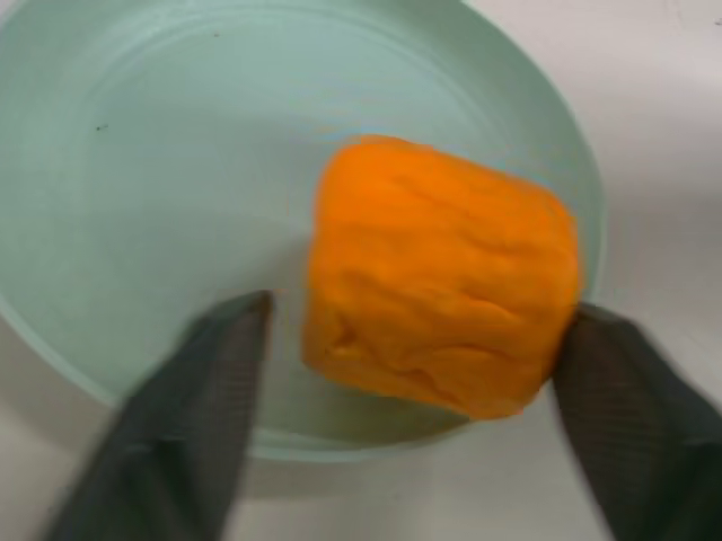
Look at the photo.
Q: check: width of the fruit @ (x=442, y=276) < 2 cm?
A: No.
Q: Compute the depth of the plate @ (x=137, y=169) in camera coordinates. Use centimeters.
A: Roughly 14.4 cm.
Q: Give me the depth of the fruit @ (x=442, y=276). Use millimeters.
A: That's 82 mm.
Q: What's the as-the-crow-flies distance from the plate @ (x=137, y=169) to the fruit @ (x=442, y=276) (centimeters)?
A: Somewhere around 11.3 cm.
